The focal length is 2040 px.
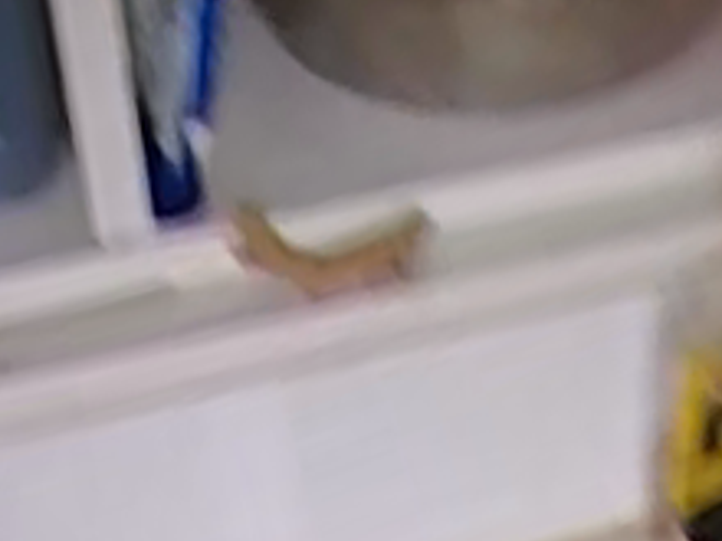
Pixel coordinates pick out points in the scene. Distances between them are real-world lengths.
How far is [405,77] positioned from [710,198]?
120mm

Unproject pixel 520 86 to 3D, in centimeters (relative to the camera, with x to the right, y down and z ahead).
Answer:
(5.9, -6.8, 75.4)

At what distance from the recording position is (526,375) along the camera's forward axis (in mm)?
737

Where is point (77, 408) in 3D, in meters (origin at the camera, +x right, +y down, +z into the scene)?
(-0.095, 0.046, 0.696)

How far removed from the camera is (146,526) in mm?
730

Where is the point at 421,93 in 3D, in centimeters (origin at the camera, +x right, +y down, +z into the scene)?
(2.2, -6.5, 74.9)

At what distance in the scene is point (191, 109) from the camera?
0.715 m

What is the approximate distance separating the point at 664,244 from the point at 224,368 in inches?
6.40

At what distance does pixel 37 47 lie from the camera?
688 mm

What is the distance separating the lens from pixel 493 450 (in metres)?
0.753

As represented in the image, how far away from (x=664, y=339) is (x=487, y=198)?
8.4cm

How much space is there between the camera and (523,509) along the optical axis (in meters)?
0.768

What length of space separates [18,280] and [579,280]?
195 millimetres

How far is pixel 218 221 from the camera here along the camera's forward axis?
0.712m

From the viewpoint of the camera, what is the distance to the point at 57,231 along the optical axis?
70.6 centimetres

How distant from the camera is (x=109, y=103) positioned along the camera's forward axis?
69.5cm

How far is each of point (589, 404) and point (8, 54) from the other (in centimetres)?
24.3

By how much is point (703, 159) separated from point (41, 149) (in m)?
0.237
